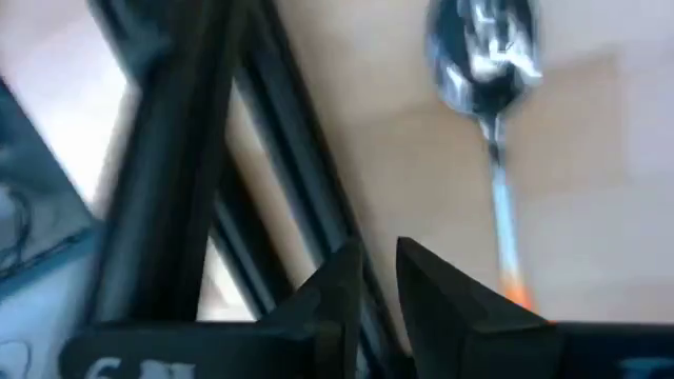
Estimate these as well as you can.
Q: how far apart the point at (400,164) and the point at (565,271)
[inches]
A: 3.5 in
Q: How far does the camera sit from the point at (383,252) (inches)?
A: 7.5 in
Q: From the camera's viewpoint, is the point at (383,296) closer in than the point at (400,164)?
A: No
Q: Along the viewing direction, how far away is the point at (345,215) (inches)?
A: 7.3 in
